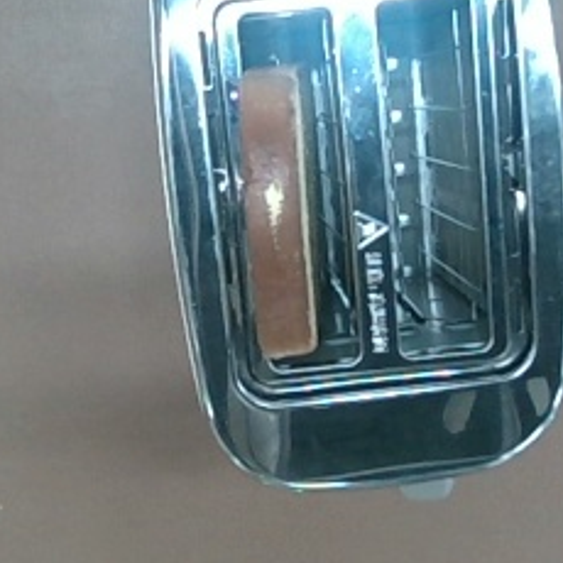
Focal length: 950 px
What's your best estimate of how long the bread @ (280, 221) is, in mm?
102 mm
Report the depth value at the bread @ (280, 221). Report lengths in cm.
32 cm
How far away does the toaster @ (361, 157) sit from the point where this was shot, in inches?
14 in
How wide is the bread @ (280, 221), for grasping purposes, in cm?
2 cm
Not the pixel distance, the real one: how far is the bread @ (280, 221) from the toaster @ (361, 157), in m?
0.06 m
